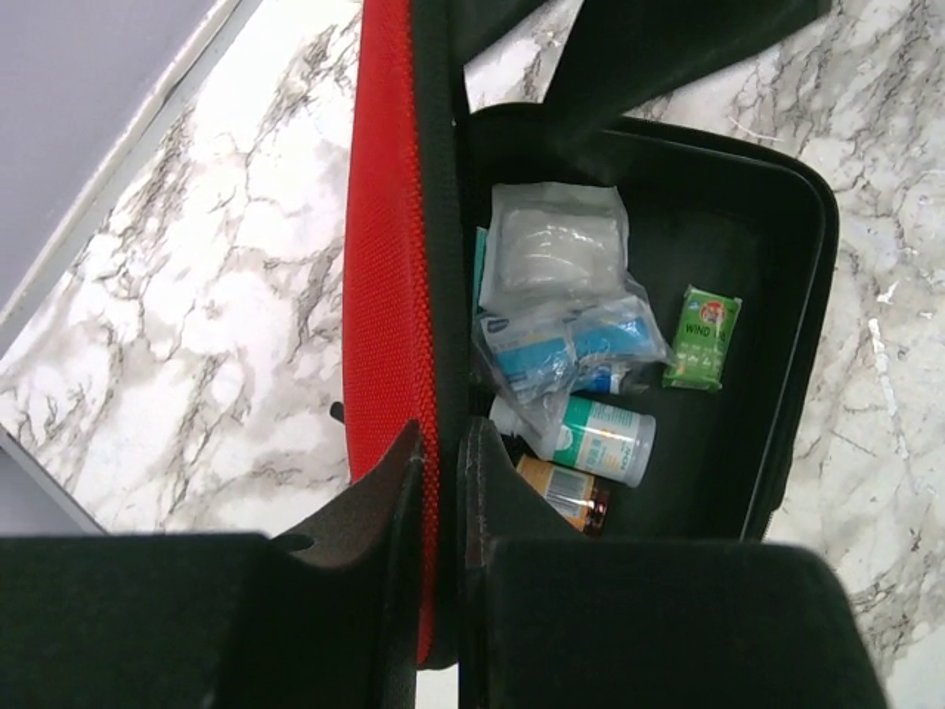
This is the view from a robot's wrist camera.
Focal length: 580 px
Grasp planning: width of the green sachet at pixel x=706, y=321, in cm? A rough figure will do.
~3 centimetres
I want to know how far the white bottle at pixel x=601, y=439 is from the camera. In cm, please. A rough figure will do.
~35 centimetres
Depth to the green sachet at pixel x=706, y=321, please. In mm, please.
~361 millimetres
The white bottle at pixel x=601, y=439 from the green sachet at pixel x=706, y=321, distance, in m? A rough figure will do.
~0.10 metres
